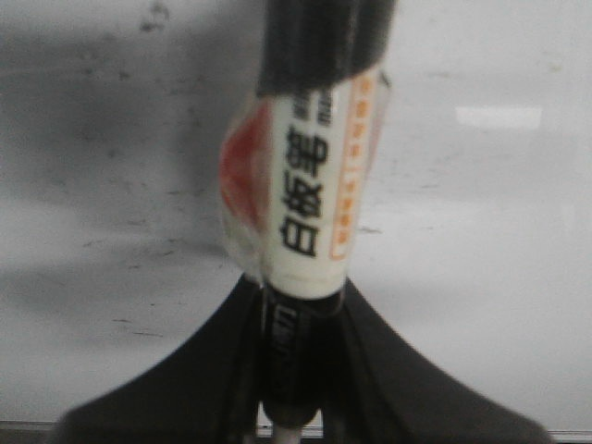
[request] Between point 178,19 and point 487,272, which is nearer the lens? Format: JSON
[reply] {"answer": "point 178,19"}
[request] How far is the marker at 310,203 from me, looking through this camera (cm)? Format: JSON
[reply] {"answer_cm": 8.1}
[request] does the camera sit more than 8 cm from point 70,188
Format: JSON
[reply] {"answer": true}
